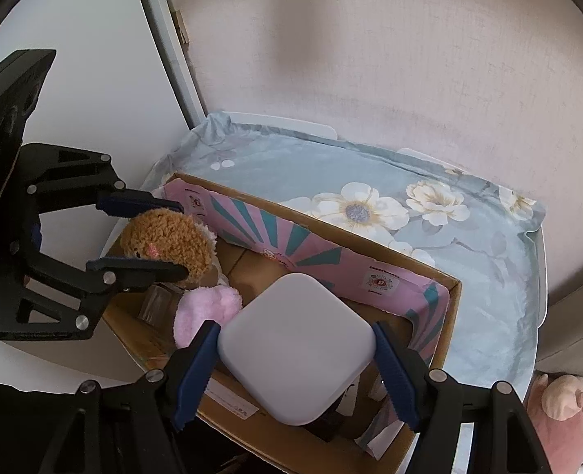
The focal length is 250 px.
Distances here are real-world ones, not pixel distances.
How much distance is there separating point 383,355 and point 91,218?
1.437 ft

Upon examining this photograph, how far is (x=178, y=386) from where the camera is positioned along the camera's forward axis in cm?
6.5

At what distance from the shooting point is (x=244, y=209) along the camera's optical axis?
0.23 m

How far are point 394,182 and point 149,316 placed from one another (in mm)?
389

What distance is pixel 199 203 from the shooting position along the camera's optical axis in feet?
0.87

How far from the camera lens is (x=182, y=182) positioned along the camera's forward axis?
25.4cm

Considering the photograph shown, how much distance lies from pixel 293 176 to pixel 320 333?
0.32 meters

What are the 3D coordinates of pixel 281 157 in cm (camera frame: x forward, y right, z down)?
(41.7, -1.7, -13.8)

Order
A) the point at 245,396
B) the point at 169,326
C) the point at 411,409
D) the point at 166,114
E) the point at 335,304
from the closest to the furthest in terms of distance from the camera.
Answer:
the point at 411,409 < the point at 335,304 < the point at 245,396 < the point at 169,326 < the point at 166,114

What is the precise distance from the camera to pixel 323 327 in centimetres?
10.3

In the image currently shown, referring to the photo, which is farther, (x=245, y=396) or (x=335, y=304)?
(x=245, y=396)

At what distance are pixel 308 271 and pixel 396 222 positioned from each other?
0.16m

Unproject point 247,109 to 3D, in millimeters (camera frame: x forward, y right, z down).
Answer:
(435, -85, -248)

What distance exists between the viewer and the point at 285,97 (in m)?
0.38

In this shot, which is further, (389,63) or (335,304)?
(389,63)

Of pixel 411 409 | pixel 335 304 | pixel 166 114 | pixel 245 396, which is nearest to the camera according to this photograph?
pixel 411 409

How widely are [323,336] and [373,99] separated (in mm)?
345

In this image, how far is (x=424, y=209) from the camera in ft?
1.05

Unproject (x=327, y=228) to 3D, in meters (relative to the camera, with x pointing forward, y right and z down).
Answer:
(0.191, 0.028, -0.007)

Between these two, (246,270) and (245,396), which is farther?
(246,270)

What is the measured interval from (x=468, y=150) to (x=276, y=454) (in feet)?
1.37

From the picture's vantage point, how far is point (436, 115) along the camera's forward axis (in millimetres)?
280

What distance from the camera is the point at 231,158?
1.399ft
